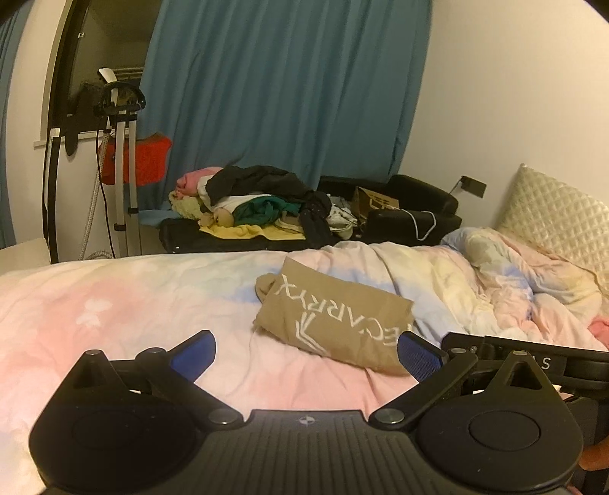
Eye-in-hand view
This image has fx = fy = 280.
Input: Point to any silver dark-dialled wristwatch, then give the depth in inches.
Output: I can't find the silver dark-dialled wristwatch in this picture.
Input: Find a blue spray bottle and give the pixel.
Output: There isn't a blue spray bottle in this view.
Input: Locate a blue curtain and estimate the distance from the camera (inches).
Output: <286, 88>, 53.7 in
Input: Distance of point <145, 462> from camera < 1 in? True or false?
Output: false
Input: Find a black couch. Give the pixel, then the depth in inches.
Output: <391, 228>, 48.8 in
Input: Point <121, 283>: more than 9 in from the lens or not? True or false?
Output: true
